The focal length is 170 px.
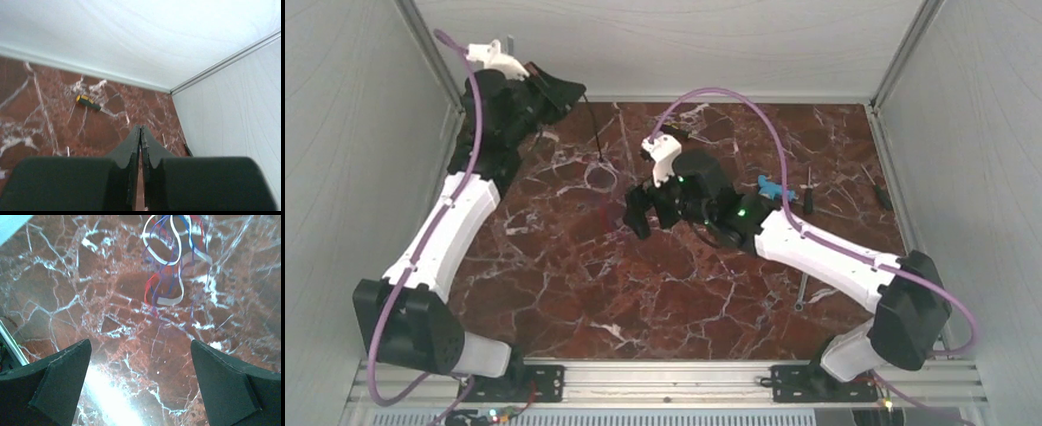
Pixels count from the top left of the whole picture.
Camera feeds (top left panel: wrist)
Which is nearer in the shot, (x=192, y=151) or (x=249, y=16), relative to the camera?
(x=249, y=16)

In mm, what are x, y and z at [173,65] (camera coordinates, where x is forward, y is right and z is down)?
(732, 139, -173)

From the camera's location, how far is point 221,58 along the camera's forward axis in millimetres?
791

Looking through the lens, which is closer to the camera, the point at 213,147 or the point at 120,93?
the point at 120,93

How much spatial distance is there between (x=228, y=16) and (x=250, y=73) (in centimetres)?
33.5

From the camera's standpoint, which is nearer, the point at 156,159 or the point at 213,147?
the point at 156,159

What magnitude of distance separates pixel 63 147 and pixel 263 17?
0.747 meters

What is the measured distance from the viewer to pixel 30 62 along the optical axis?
18.17 inches

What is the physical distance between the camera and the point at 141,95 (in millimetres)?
754

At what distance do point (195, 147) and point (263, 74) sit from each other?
458 mm

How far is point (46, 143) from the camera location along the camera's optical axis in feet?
1.346

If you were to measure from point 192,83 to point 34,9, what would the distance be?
0.757 meters

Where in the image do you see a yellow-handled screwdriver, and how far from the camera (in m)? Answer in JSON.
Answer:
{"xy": [87, 102], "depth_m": 0.519}

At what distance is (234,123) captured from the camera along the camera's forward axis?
0.780 metres

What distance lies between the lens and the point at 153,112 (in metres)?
0.771

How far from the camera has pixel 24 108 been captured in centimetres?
40.6

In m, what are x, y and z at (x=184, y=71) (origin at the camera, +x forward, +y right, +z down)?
(0.815, 0.207, -0.164)

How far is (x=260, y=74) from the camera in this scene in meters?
0.723
